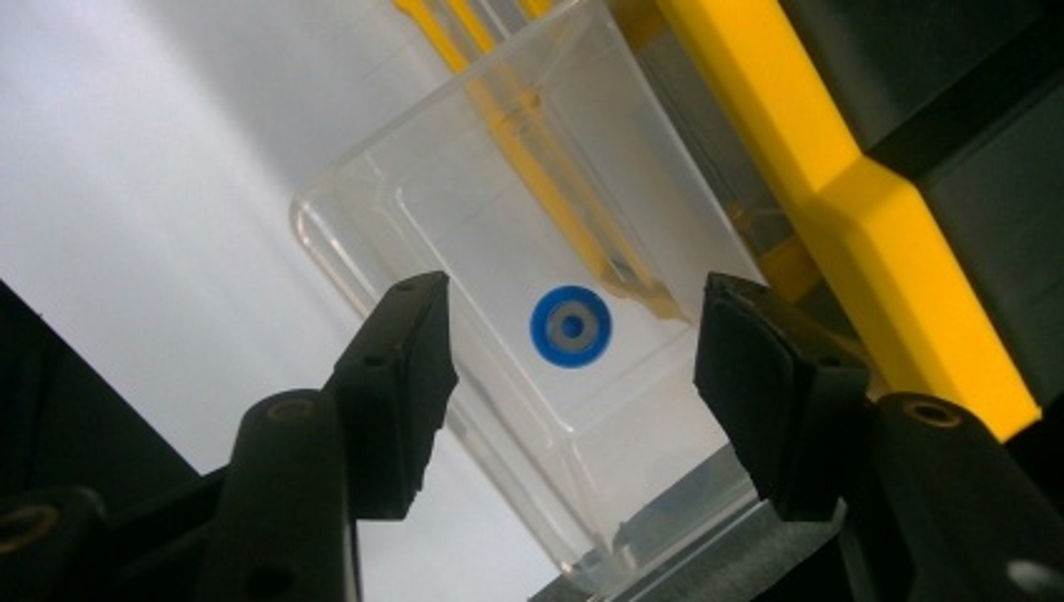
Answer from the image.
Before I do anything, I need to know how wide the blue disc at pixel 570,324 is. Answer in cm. 2.9 centimetres.
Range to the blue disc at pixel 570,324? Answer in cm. 19.9 centimetres.
